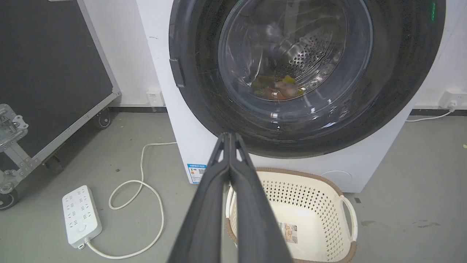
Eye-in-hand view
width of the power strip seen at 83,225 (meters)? Roughly 0.109 m.
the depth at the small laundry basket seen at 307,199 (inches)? Roughly 22.7 in.
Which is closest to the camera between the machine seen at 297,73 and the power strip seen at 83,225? The machine.
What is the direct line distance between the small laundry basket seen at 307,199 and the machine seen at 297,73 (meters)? Roughly 0.404 m.
